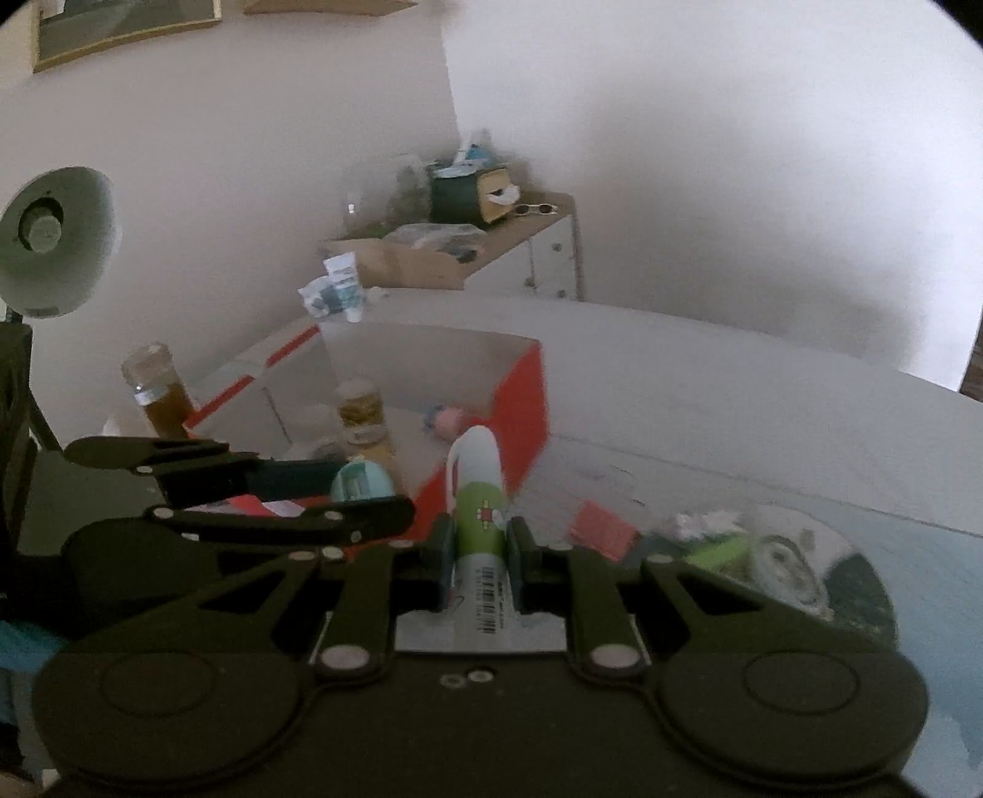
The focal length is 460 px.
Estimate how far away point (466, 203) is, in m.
0.98
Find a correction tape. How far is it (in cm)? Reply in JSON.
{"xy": [790, 571], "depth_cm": 26.3}
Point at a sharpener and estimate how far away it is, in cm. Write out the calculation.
Position in the image: (361, 482)
Endpoints: (331, 484), (389, 476)
Size in pixels = sqrt((389 - 331)^2 + (484 - 476)^2) = 59 px
Physical size: about 2.7 cm
Distance = focal length * physical size / size in pixels = 460 * 2.7 / 59 = 21.1 cm
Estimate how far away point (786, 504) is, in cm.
32.7
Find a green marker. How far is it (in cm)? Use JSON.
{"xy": [479, 522], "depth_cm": 13.6}
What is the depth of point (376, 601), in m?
0.07
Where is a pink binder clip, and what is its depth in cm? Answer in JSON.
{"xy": [603, 528], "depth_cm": 32.9}
